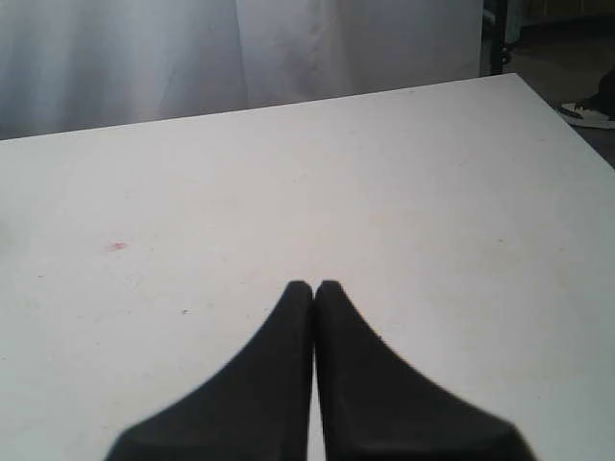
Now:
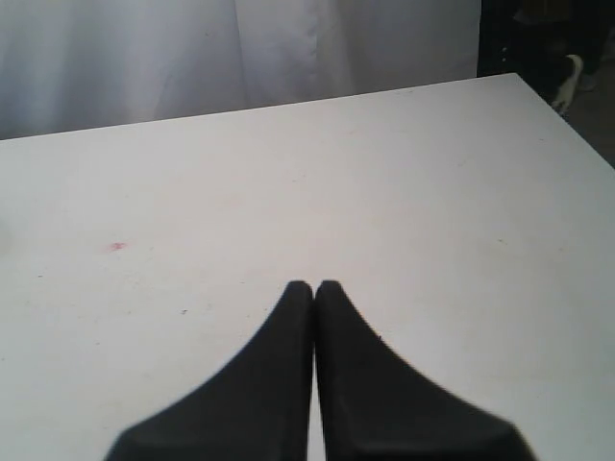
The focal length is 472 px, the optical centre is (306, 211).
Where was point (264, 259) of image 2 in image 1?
[264, 260]
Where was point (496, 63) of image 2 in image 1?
[496, 64]
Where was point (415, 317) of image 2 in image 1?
[414, 319]
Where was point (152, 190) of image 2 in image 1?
[153, 190]
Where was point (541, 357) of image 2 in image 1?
[540, 360]
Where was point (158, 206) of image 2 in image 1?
[158, 206]
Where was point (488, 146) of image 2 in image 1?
[489, 146]
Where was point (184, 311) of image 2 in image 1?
[184, 311]
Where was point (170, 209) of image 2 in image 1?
[171, 209]
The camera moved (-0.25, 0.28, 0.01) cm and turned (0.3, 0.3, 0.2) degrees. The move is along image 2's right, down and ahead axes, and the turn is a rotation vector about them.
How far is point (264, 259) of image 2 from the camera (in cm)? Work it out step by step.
In image 1: (264, 260)
Lens distortion: small
Without the rotation = (264, 260) rotated by (-0.3, -0.3, -0.2) degrees = (262, 263)
Shift in y = 263 - 259 = 4 px, too small to triangulate
Estimated depth: about 40.9 cm
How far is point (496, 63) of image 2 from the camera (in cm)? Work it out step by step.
In image 1: (496, 64)
Lens distortion: small
Without the rotation = (496, 64) rotated by (-0.3, -0.3, -0.2) degrees = (492, 66)
Shift in x = 492 - 496 = -4 px, too small to triangulate
Estimated depth: about 86.5 cm
